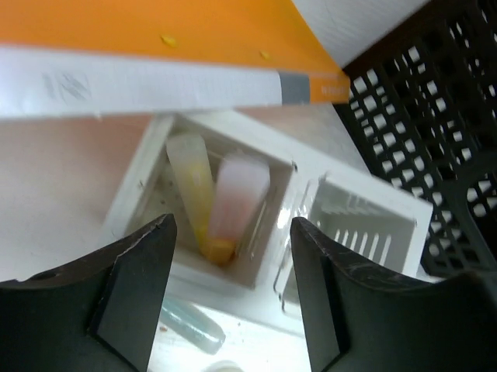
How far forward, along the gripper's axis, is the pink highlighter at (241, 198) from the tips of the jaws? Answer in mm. 29 mm more.
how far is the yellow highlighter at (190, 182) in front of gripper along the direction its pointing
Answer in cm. 3.2 cm.
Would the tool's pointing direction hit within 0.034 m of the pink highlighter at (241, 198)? yes
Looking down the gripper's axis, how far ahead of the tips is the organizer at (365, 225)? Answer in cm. Close to 5.0 cm.
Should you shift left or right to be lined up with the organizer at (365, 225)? Right, judging by the image.
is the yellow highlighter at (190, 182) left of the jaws yes
